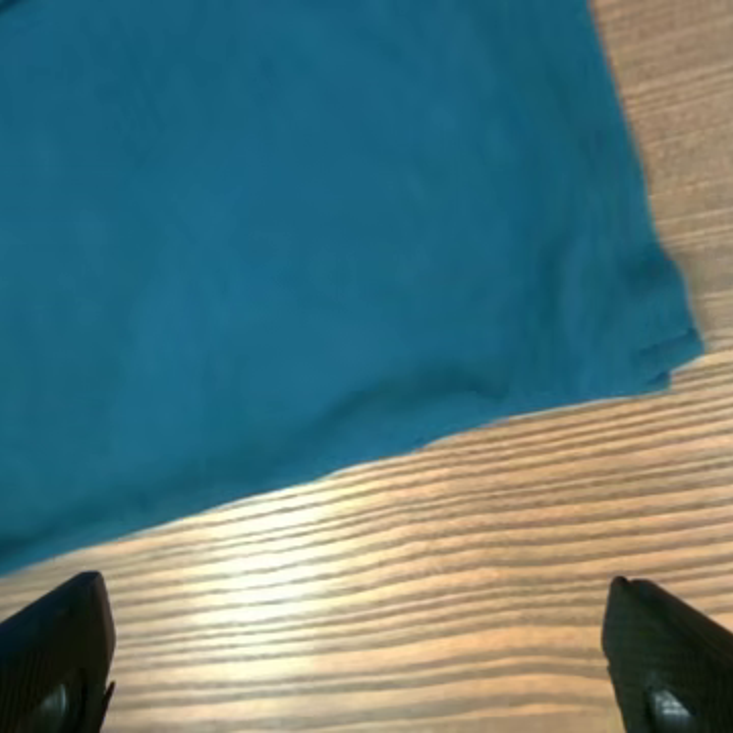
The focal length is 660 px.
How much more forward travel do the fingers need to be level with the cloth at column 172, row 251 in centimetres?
17.8
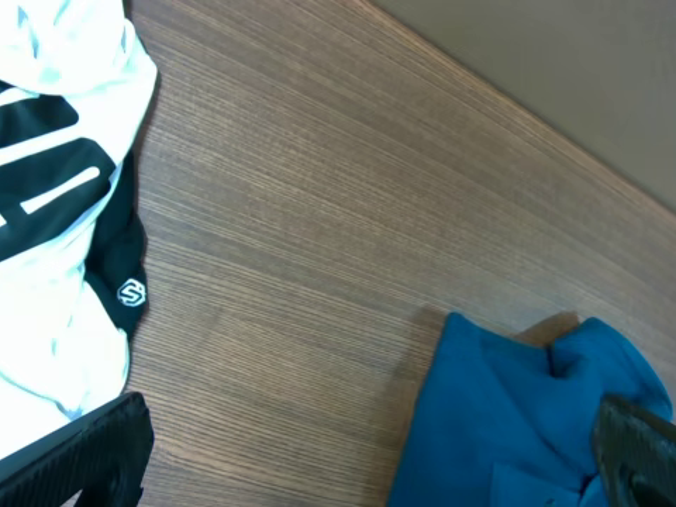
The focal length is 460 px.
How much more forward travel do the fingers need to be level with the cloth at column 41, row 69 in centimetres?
20.6
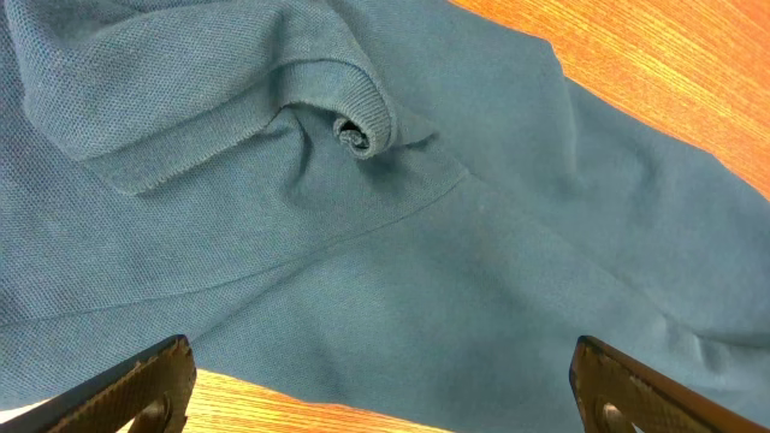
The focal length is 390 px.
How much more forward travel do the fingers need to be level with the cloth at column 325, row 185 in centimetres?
11.9
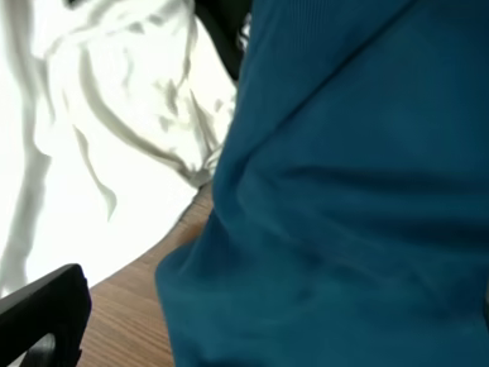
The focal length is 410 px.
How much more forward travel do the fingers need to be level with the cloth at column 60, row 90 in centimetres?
10.1
